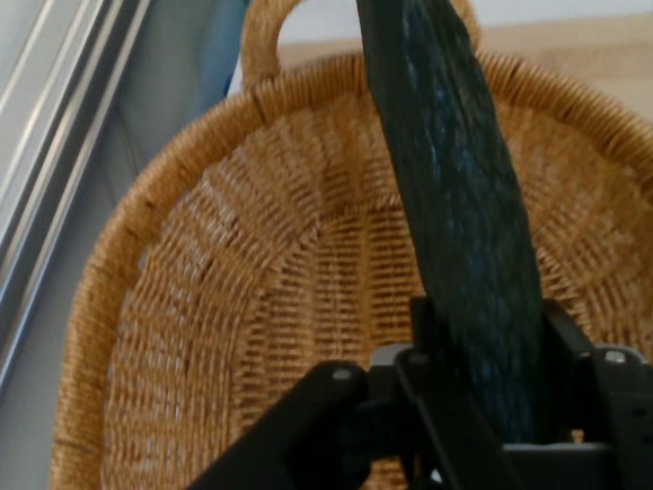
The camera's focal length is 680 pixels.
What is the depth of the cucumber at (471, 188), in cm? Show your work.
True span ~ 2.7 cm
Edge pixels: (404, 207), (515, 177)
Apparent span = sqrt((515 - 404)**2 + (207 - 177)**2) = 115 px
Depth = focal length * true span / apparent span = 680 * 2.7 / 115 = 16.0 cm
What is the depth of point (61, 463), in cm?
26.8
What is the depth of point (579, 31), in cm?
39.4
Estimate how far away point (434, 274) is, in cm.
16.1
